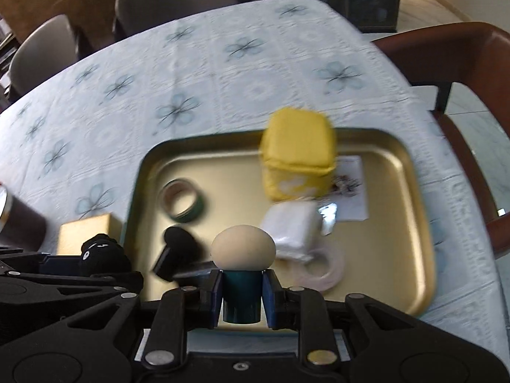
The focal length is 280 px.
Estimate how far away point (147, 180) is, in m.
0.32
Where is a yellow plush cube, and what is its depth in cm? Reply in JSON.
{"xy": [298, 145], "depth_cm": 23.2}
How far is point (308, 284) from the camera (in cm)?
22.8
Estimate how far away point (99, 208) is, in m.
0.34
